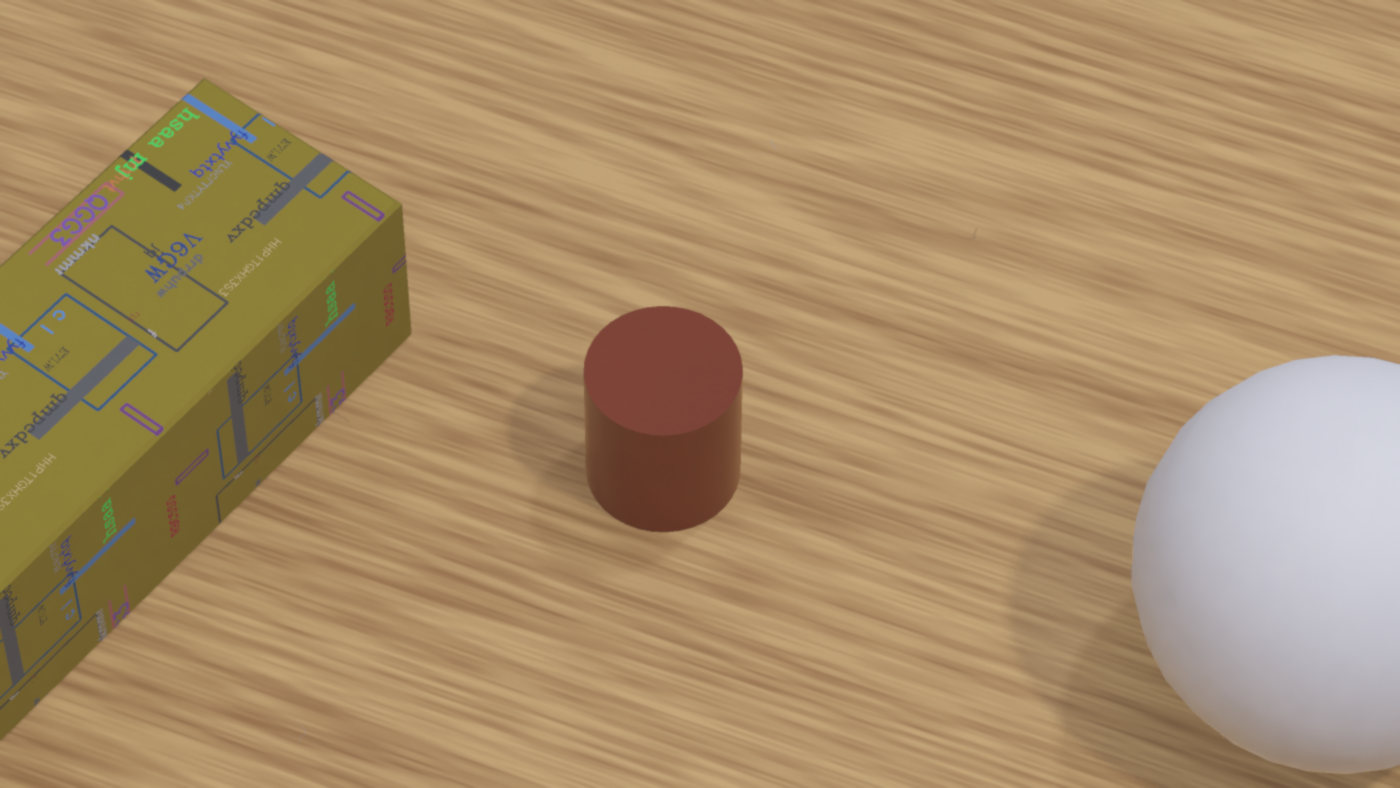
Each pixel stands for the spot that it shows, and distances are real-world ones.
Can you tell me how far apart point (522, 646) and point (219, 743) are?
0.053 m

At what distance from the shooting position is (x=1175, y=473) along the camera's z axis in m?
0.748

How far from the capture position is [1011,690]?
786 millimetres

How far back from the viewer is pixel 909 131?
2.801 ft

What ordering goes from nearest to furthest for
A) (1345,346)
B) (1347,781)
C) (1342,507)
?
(1342,507), (1347,781), (1345,346)

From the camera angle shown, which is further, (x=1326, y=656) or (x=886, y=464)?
(x=886, y=464)

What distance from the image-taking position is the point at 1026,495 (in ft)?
2.651

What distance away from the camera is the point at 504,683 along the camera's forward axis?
78.6 centimetres

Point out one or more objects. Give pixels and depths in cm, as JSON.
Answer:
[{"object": "cylinder", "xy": [663, 418], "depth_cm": 78.2}]

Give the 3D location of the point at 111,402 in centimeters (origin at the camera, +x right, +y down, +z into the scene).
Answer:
(-9.5, 0.1, 77.1)

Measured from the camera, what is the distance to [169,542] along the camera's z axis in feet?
2.594

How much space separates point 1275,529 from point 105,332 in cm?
19.5

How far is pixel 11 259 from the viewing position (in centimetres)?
78.8

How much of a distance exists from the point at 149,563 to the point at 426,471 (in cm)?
5.2

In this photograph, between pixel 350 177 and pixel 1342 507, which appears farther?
pixel 350 177

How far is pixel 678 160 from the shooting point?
0.850m

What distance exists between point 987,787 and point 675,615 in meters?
0.061

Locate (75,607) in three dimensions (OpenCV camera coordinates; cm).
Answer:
(-10.2, 3.5, 77.5)
